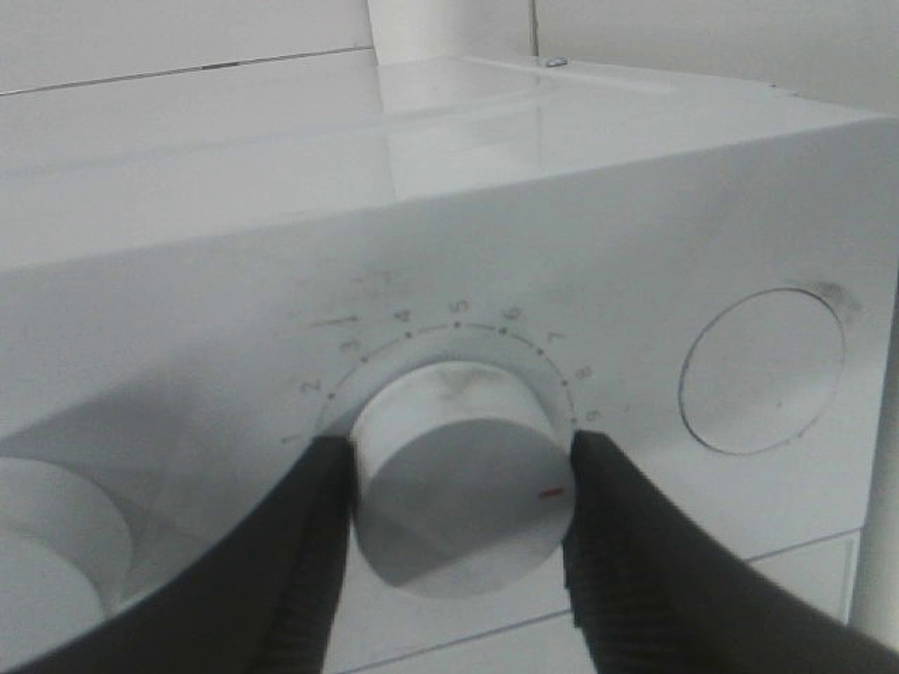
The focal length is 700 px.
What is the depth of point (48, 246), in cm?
10.5
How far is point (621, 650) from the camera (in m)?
0.088
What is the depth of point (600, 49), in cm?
27.8
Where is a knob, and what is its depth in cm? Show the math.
Location: (467, 483)
Endpoints: (457, 361), (469, 594)
Size in the image = √((469 − 457)² + (594 − 361)²) = 233 px
Physical size ≈ 3.8 cm
Depth = focal length × physical size ÷ size in the image = 700 × 3.8 ÷ 233 = 11.4 cm
